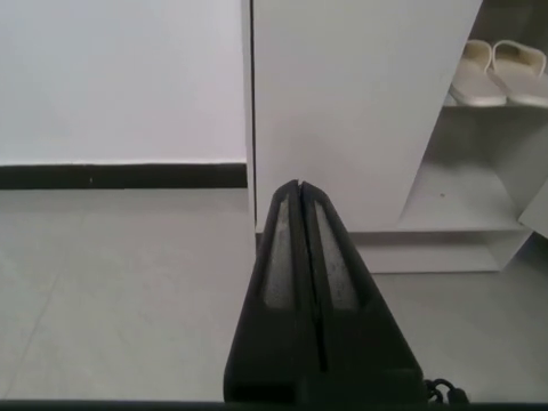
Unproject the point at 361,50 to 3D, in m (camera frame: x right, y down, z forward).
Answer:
(0.108, -0.193, 0.463)

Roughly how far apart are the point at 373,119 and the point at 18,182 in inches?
34.19

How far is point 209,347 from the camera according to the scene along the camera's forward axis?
669mm

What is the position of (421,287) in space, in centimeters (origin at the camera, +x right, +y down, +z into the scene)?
(31.2, 17.4, 78.4)

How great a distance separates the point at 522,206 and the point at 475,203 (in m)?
0.083

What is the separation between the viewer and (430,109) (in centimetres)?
52.3

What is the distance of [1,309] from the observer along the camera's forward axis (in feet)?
2.305

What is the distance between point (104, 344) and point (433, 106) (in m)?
0.680

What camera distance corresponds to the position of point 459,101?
57.3cm

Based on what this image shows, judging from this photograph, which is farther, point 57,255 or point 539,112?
point 57,255

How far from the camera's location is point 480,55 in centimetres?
64.0

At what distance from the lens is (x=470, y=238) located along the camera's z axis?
79.9 centimetres

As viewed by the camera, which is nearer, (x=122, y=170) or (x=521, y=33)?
(x=521, y=33)

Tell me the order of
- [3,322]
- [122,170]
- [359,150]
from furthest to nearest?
[122,170] → [3,322] → [359,150]

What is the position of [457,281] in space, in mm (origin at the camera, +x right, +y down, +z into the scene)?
(395, 165, 797)

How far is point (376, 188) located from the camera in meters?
0.619

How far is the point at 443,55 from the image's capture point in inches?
18.64

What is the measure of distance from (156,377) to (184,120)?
1.752ft

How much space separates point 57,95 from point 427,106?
0.735 metres

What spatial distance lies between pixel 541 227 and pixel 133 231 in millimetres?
834

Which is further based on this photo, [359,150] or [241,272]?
[241,272]

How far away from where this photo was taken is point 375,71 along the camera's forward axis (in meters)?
0.482

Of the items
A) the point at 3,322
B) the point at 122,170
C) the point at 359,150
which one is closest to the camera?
the point at 359,150
